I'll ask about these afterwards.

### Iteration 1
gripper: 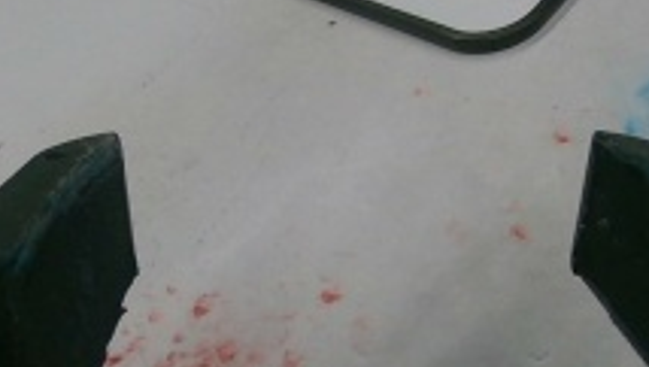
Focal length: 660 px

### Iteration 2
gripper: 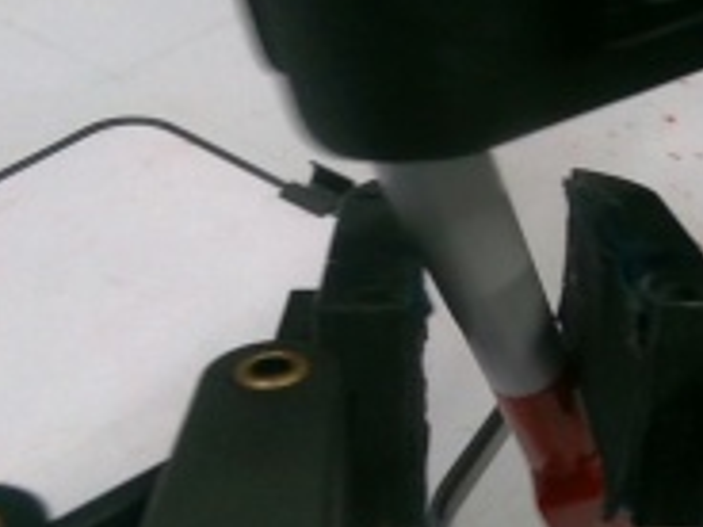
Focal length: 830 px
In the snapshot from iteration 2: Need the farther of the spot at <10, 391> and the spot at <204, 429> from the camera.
The spot at <10, 391>.
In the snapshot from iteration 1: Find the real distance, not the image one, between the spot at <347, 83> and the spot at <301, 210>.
45 millimetres.
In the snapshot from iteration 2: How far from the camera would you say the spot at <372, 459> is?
82 millimetres.
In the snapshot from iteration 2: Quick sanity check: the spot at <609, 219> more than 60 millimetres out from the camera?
Yes.
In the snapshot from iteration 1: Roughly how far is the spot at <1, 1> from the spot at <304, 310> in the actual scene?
206 millimetres.
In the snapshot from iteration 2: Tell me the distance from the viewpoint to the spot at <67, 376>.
201 millimetres.
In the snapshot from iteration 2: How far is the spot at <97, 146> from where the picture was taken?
268 millimetres.
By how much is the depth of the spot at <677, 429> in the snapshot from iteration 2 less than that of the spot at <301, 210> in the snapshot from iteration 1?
92 millimetres.
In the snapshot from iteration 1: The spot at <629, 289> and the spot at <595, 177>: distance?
18 millimetres.
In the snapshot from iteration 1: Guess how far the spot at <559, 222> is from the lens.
148 millimetres.
